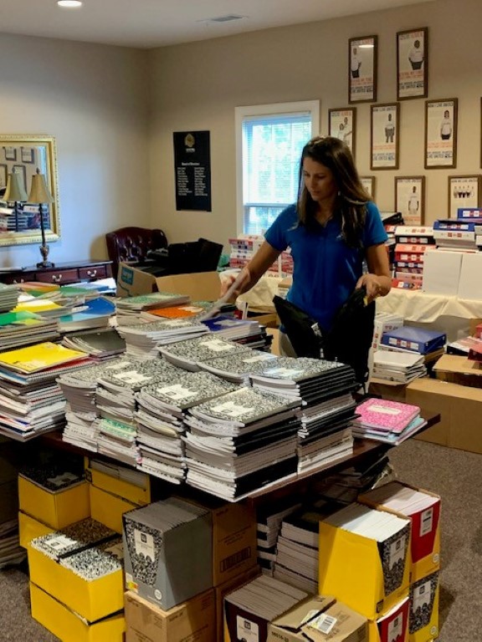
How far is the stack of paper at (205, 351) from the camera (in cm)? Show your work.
Edge pixels: (169, 362), (241, 344)
Physical span ≈ 24.0 cm
Span in the image = √((241 - 169)² + (362 - 344)²) = 74 px
Focal length ≈ 730 px
Distance from the camera = focal length · physical span / span in the image = 730 · 24.0 / 74 = 236.8 cm
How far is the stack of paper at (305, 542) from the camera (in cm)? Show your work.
Edge pixels: (324, 498), (297, 588)
Physical span ≈ 27.5 cm
Span in the image = √((324 - 297)² + (588 - 498)²) = 94 px
Distance from the camera = focal length · physical span / span in the image = 730 · 27.5 / 94 = 213.6 cm
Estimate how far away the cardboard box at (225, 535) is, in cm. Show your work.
Edge pixels: (200, 494), (230, 582)
Physical span ≈ 27.2 cm
Span in the image = √((230 - 200)² + (582 - 494)²) = 93 px
Distance from the camera = focal length · physical span / span in the image = 730 · 27.2 / 93 = 213.5 cm
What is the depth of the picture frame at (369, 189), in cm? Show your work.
Edge pixels: (371, 175), (373, 200)
Physical span ≈ 20.1 cm
Span in the image = √((373 - 371)² + (200 - 175)²) = 25 px
Distance from the camera = focal length · physical span / span in the image = 730 · 20.1 / 25 = 586.9 cm
